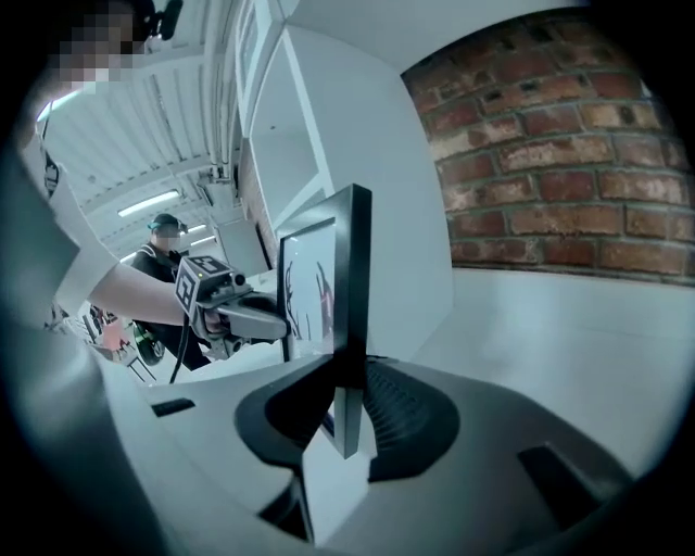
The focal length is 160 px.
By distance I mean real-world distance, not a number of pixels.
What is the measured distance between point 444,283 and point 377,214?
0.196m

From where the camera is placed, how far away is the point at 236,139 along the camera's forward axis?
156.2cm

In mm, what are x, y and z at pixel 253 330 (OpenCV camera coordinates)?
(-115, 67, 176)

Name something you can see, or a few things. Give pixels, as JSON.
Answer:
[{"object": "person", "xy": [164, 234]}]

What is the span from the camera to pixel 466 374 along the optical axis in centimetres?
16.3

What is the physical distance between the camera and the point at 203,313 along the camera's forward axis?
172 mm

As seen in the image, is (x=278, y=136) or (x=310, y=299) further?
(x=278, y=136)

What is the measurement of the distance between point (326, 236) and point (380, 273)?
0.073 meters

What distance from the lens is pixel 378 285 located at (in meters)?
0.166

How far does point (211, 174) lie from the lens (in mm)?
2121

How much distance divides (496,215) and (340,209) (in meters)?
0.343

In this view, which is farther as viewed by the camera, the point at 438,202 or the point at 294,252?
the point at 438,202

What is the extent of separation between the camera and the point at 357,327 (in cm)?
10.3

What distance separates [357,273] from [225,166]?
337.6cm

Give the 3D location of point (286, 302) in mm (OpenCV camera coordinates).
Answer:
(-72, 31, 180)

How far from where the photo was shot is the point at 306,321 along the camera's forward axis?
0.474ft

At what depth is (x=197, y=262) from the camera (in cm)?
19.6
